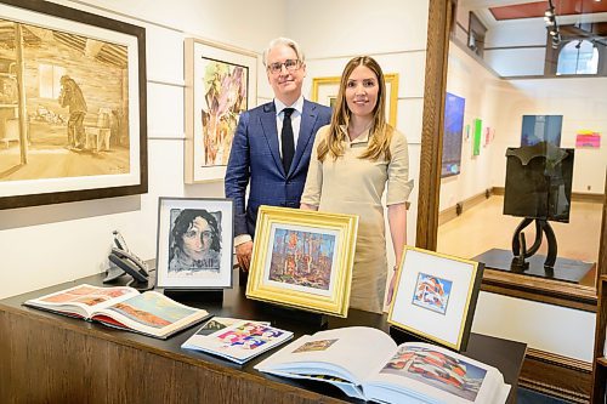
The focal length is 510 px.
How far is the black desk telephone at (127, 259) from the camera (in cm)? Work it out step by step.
Edge pixels: (115, 230), (115, 280)
Real size across the line of sight ≈ 20.6 cm
Size in pixels = 280 - 230 = 50 px
Distance = focal length × real size / size in pixels = 510 × 20.6 / 50 = 210.1 cm
